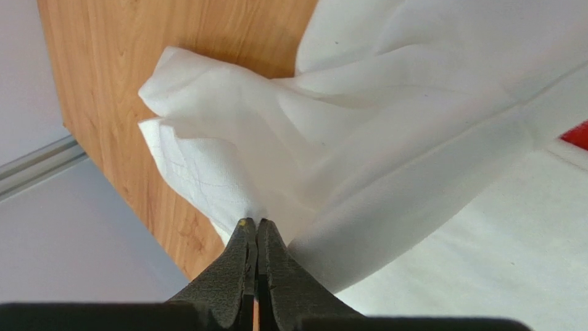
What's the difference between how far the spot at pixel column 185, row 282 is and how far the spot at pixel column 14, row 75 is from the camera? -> 0.112 m
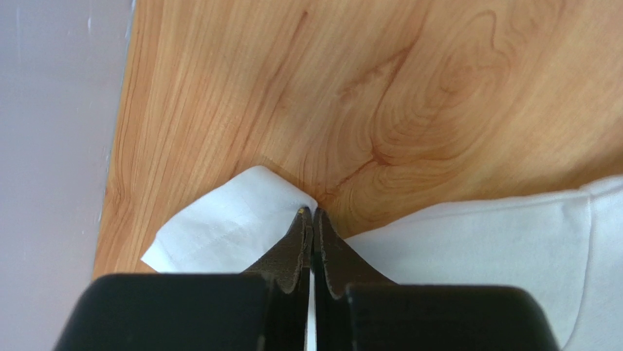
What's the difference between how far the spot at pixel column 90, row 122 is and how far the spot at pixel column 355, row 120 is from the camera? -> 0.060 m
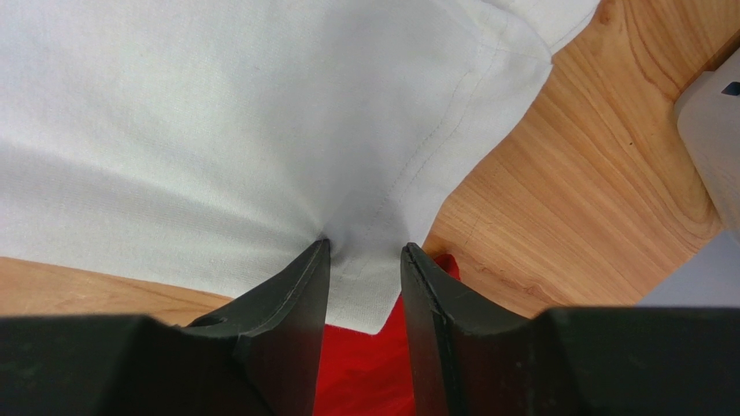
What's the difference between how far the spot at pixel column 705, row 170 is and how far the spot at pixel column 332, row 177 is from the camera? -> 0.051 m
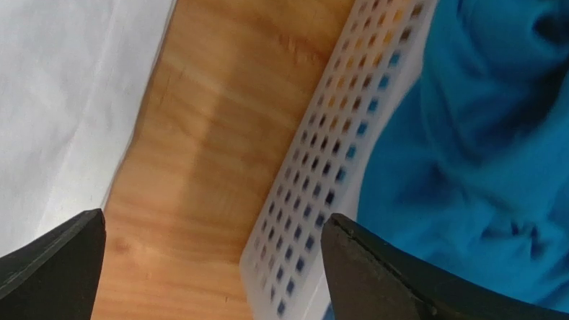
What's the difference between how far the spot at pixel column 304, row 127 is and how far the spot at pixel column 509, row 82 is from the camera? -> 0.140 m
